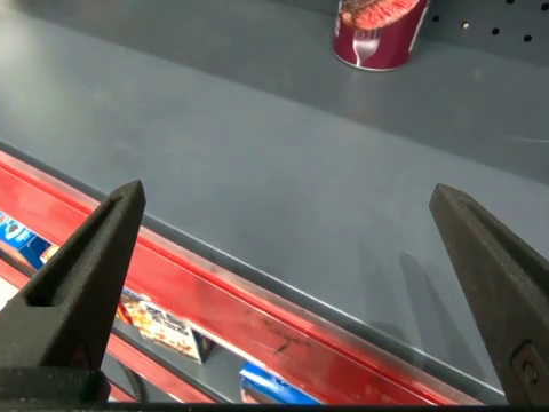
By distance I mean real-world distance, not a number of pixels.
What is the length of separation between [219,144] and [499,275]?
0.21 metres

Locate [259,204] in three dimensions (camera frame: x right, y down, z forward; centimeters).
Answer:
(-1.0, -0.1, 23.3)

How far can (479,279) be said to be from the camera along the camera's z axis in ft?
0.32

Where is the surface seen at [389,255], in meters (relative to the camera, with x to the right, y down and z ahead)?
(0.064, 0.028, 0.209)

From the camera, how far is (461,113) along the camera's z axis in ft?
0.95

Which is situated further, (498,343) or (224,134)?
(224,134)

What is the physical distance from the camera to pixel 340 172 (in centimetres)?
24.9

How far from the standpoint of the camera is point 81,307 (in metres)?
0.08

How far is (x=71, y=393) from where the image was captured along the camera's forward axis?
59mm

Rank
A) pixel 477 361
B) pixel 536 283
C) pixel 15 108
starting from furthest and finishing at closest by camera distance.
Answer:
pixel 15 108, pixel 477 361, pixel 536 283

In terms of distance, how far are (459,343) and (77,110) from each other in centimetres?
30.7

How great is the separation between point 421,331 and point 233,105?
8.16 inches

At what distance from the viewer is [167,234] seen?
0.22 metres

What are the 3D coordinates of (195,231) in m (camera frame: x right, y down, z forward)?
(-0.047, 0.015, 0.220)

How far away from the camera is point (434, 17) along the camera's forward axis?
1.231 ft

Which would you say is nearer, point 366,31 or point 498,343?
point 498,343

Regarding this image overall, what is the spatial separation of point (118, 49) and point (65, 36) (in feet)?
0.22

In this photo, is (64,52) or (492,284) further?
(64,52)

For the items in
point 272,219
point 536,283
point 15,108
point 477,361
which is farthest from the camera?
point 15,108

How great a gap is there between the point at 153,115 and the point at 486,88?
0.890 feet

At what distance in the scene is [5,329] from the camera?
0.07 meters

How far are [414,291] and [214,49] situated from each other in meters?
0.28

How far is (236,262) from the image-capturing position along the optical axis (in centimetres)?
20.7
